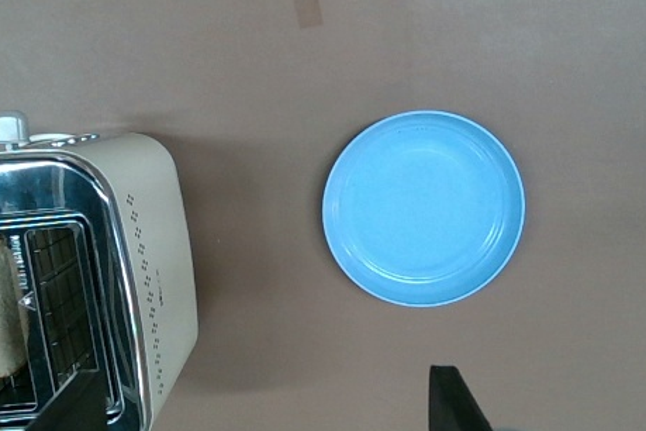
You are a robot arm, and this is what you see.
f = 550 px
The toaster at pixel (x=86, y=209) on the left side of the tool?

yes

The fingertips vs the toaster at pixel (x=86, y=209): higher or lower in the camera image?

lower

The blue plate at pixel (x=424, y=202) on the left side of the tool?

no

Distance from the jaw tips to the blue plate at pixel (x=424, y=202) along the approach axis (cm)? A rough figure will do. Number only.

39

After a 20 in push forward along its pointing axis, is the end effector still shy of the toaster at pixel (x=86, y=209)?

no

